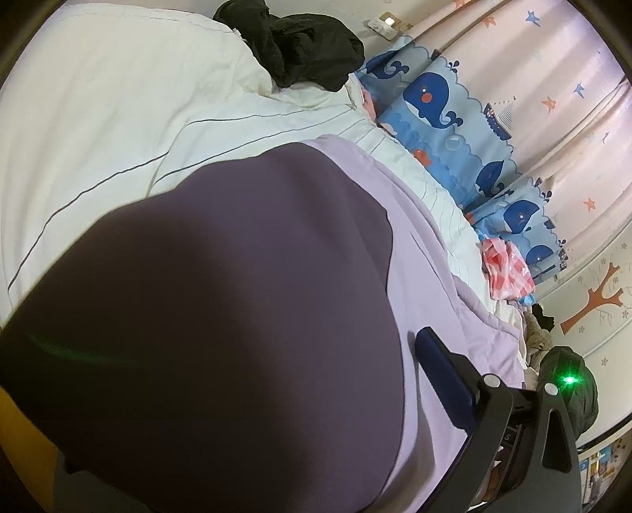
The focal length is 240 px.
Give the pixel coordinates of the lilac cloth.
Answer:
(427,245)

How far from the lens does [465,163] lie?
93.5 centimetres

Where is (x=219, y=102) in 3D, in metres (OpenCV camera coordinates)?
(-0.148, -0.243, 0.286)

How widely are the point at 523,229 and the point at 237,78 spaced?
135.2 centimetres

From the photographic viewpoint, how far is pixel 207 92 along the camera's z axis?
10.00 inches

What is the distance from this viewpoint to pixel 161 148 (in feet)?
0.590

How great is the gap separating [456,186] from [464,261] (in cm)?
51.8

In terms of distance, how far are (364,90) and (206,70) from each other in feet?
2.852

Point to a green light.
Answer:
(569, 381)

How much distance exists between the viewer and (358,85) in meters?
0.789

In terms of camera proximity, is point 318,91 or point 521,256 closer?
point 318,91

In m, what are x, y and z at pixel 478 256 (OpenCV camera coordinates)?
(0.649, -0.028, 0.829)

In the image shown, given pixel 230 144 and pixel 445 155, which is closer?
pixel 230 144

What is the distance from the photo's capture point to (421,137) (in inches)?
36.05

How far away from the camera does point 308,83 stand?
1.947ft

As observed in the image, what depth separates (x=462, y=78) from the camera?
0.685 m

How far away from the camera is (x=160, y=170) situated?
6.75 inches

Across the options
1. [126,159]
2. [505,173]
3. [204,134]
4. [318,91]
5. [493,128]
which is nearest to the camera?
[126,159]

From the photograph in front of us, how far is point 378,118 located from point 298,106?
0.512 metres
